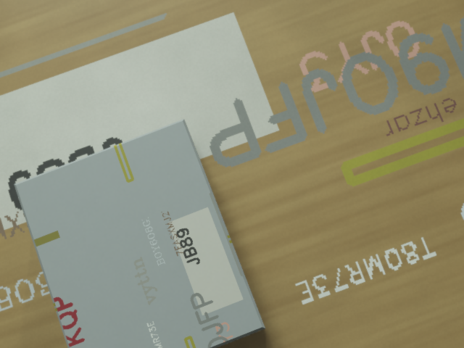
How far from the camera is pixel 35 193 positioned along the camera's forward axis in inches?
11.19

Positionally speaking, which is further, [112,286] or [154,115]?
[154,115]

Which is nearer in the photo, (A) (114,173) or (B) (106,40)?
(A) (114,173)

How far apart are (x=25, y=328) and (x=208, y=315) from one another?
8.0 centimetres

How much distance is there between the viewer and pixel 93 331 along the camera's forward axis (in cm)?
27.3

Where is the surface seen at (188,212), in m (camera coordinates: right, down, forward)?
(-0.016, 0.014, 0.280)

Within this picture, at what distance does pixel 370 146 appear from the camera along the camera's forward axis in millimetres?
311

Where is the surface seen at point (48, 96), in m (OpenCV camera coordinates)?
(-0.077, -0.032, 0.322)

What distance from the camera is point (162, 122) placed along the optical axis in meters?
0.317

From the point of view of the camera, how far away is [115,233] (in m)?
0.280

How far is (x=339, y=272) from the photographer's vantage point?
0.302 metres

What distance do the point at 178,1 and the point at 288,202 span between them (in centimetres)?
9.8

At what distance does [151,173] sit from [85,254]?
3.8 centimetres

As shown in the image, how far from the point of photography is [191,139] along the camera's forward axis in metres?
0.286

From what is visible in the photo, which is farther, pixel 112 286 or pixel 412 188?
pixel 412 188

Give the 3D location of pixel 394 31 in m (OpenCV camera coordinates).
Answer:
(0.068, -0.059, 0.321)

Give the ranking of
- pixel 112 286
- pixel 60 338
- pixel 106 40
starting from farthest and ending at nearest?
pixel 106 40, pixel 60 338, pixel 112 286

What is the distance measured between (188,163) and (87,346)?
2.94 inches

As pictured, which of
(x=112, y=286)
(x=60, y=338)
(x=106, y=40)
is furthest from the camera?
(x=106, y=40)

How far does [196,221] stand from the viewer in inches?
11.00

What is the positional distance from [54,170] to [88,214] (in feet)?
0.072

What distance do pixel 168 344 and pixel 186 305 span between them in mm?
15

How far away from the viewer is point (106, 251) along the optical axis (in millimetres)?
279
